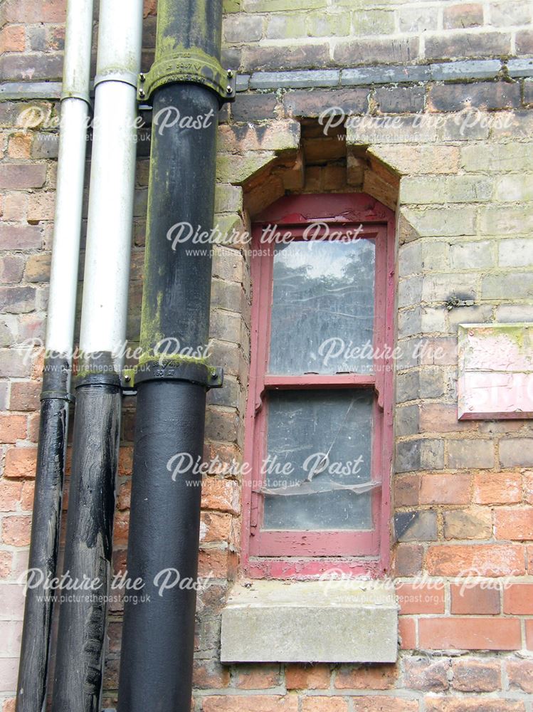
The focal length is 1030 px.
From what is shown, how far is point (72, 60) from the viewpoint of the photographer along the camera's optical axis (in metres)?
4.30

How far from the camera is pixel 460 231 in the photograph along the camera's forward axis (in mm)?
4090

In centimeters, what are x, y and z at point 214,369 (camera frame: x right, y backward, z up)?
(-19, -382, -5)

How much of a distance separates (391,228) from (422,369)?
2.52 ft

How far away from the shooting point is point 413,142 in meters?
4.22

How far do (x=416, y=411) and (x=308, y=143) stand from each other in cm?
129

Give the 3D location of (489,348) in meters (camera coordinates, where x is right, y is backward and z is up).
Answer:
(0.84, -3.90, 0.03)

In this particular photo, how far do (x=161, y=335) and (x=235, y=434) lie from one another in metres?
0.52

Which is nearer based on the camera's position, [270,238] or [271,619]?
[271,619]

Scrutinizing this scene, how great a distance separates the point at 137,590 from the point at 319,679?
73 centimetres

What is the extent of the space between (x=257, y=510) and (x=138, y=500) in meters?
0.66

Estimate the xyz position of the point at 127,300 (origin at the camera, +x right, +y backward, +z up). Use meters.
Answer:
(-0.55, -4.11, 0.22)

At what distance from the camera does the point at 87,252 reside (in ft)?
13.3

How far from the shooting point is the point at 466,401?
12.7ft

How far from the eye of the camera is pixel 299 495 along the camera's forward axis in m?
4.13

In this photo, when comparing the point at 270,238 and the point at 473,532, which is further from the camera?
the point at 270,238

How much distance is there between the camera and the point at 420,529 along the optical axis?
377cm

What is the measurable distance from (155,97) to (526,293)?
5.43 feet

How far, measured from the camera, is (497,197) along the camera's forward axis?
412 centimetres

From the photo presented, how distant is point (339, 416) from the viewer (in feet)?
13.8

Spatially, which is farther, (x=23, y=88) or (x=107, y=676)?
(x=23, y=88)
